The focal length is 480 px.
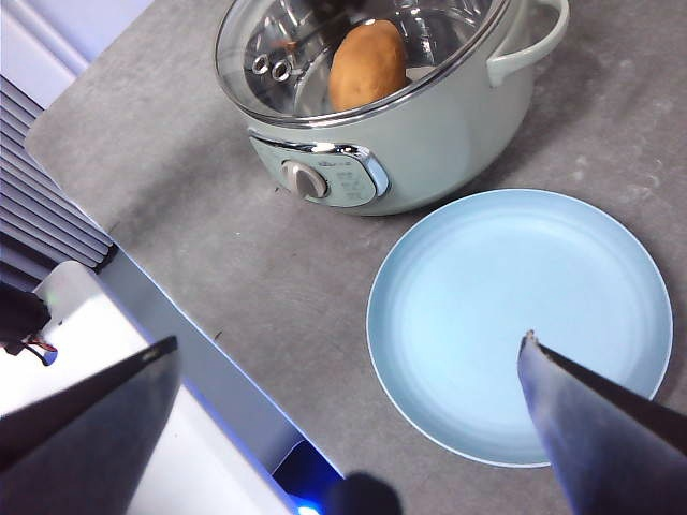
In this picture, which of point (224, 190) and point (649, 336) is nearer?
point (649, 336)

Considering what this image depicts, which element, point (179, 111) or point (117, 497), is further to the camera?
point (179, 111)

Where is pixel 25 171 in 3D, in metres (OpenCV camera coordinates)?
(-0.883, -0.230, 1.313)

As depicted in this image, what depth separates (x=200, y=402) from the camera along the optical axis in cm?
41.8

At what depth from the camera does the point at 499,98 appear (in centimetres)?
34.6

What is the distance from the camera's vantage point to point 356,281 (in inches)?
16.36

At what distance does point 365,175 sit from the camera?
350 millimetres

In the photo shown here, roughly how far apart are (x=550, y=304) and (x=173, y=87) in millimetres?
544

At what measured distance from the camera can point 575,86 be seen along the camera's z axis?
42.4cm

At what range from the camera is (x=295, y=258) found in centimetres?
44.9

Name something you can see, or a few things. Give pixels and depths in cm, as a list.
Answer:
- orange-brown potato [367,64]: 37.8 cm
- white ledge [130,323]: 48.8 cm
- plate [515,279]: 36.3 cm
- steamer [451,129]: 33.8 cm

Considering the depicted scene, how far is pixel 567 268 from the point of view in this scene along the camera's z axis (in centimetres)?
35.3

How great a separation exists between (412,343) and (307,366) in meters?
0.090

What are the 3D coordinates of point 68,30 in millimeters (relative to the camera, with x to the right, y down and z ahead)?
(-716, -569, 1221)

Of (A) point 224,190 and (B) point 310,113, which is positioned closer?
(B) point 310,113

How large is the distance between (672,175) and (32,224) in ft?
5.071

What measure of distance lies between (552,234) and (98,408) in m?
0.343

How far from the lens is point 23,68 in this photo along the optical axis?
3.915 feet
